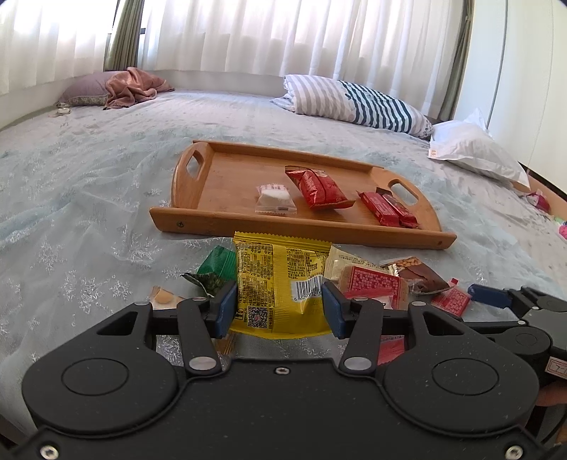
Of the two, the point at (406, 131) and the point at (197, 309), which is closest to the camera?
point at (197, 309)
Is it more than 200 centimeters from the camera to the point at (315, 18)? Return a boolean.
false
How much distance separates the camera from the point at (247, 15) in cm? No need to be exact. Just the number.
127
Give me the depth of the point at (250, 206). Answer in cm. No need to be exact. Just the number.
31
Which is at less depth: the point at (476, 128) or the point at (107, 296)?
point at (107, 296)
